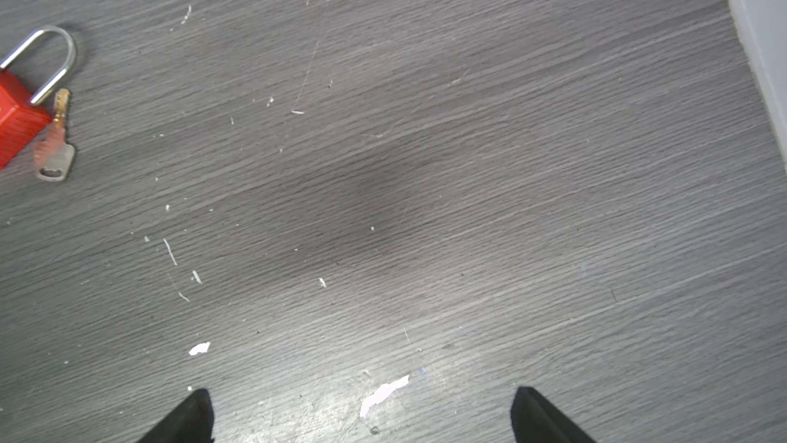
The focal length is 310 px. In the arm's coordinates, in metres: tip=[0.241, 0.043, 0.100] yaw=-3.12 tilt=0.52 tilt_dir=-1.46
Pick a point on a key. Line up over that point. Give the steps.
Key: at (52, 153)
Where the gripper would land: (371, 323)
Offset right in the picture ≈ -0.191 m
Offset up in the picture ≈ 0.096 m
Picture right, in the arm's axes = (cos(yaw), sin(yaw)) = (cos(-3.12), sin(-3.12)) = (-1.000, -0.022)
Picture up, in the arm's axes = (-sin(yaw), cos(yaw)) = (0.022, -1.000)
Move = offset right * picture right + offset up * picture up = -0.191 * (-1.000, -0.022) + 0.096 * (0.022, -1.000) = (0.193, -0.092) m
Target = tip + move = (0.241, 0.043) + (0.193, -0.092) = (0.434, -0.049) m
Length of the move = sqrt(0.193^2 + (-0.092)^2) = 0.214 m
Lined up already (within 0.02 m)? 0.214 >= 0.02, so no
